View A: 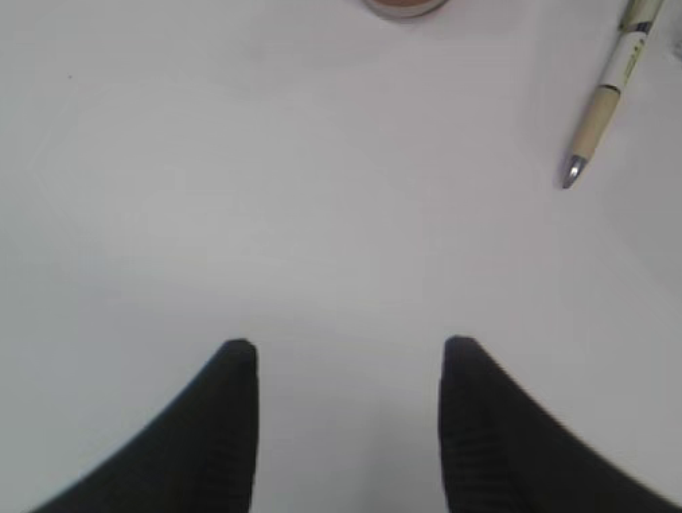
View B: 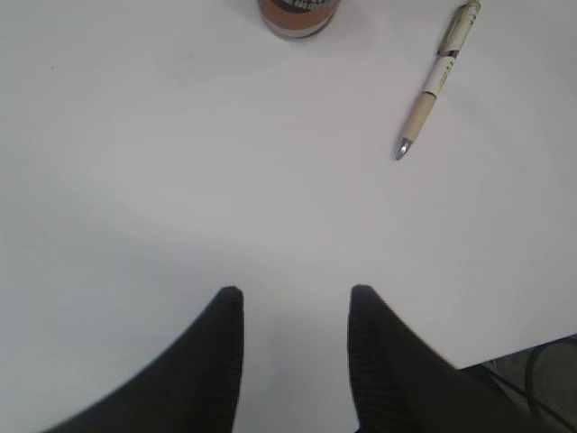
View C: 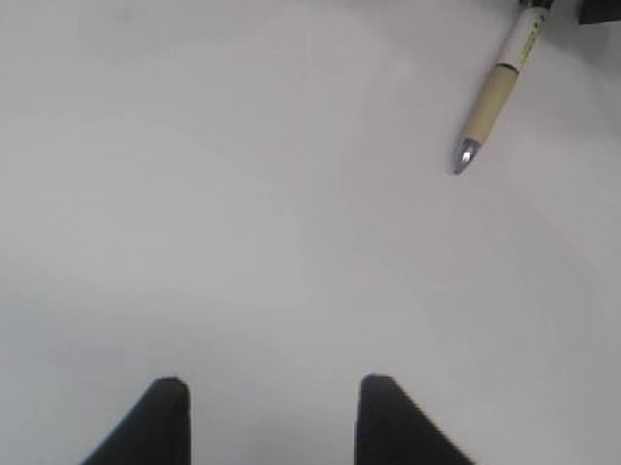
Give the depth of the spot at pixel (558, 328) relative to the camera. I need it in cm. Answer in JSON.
{"value_cm": 33.7}
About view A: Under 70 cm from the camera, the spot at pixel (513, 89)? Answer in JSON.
{"value": true}
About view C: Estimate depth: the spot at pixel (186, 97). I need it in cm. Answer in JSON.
{"value_cm": 31.4}
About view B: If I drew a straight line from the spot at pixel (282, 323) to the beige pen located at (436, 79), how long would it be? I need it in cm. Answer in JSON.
{"value_cm": 21.2}
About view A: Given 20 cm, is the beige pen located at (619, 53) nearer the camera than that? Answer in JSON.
{"value": false}
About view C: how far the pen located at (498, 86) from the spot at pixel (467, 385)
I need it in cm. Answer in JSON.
{"value_cm": 13.9}
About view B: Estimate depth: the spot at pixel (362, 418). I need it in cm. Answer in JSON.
{"value_cm": 10.4}
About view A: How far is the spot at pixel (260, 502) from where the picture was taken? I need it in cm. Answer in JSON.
{"value_cm": 30.8}
